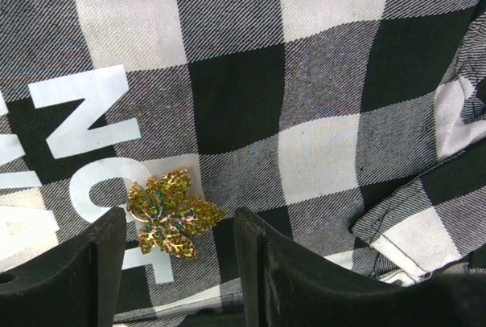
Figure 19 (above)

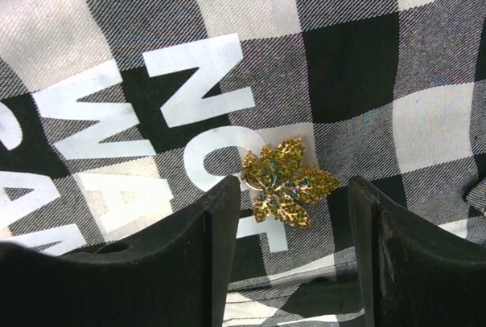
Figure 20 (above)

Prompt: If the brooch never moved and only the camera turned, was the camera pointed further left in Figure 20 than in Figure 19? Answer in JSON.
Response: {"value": "yes"}

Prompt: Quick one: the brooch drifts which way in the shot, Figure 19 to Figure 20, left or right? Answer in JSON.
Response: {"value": "right"}

